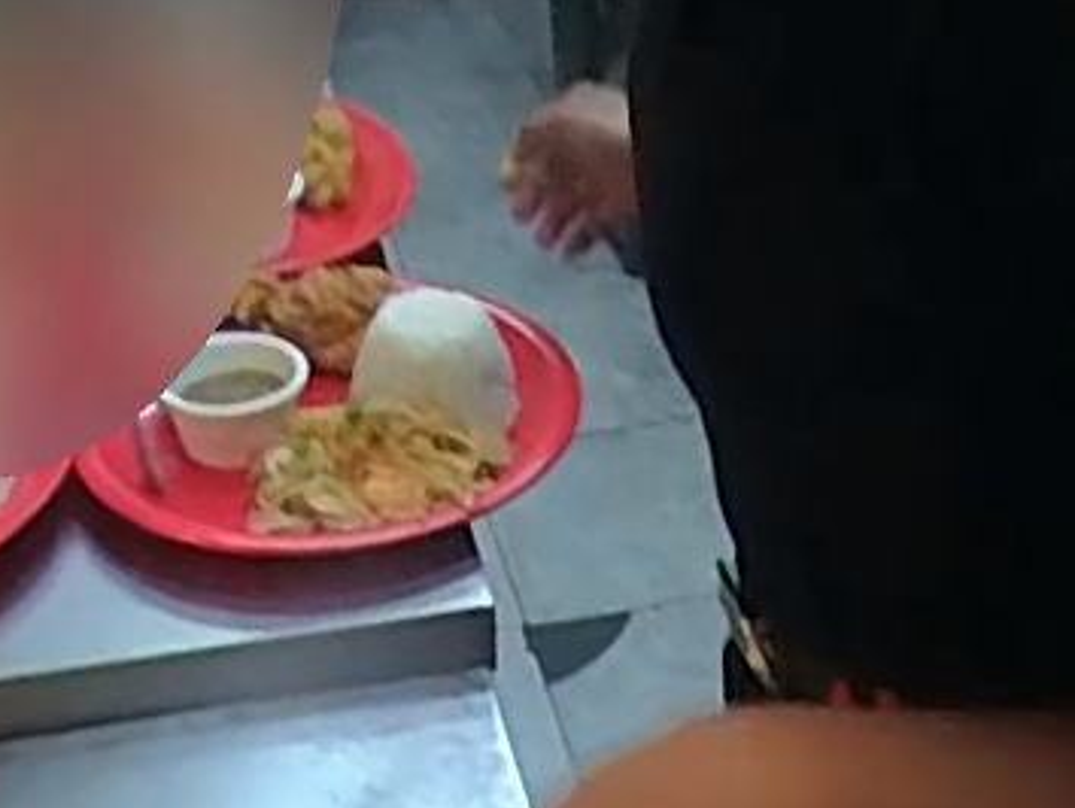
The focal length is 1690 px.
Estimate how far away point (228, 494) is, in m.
0.81
